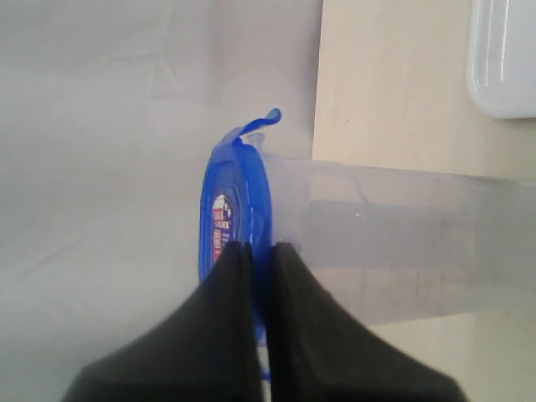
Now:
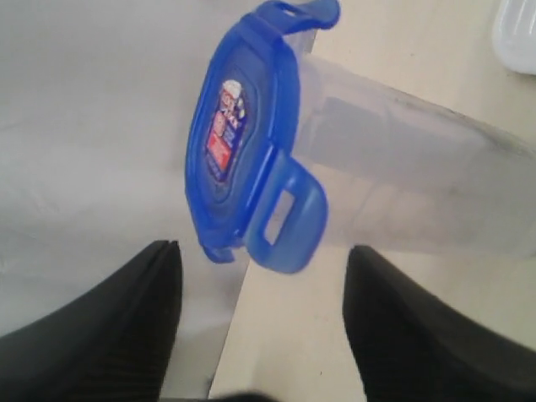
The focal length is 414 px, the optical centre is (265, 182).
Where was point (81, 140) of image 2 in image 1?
[114, 251]
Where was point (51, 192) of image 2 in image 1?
[93, 306]
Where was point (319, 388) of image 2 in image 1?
out of view
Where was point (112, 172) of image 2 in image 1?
[147, 276]
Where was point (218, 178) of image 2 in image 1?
hidden
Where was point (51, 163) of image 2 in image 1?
[90, 278]
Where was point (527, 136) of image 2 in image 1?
[527, 178]
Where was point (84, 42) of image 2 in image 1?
[106, 163]
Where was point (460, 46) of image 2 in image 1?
[444, 101]
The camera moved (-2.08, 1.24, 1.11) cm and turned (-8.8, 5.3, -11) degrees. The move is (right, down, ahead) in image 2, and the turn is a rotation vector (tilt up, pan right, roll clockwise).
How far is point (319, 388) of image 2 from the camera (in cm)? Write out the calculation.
In image 1: out of view, so can't triangulate
Estimated depth ≈ 36.4 cm
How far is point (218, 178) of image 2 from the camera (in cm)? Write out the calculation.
In image 1: hidden, so can't triangulate
Estimated depth ≈ 15.7 cm
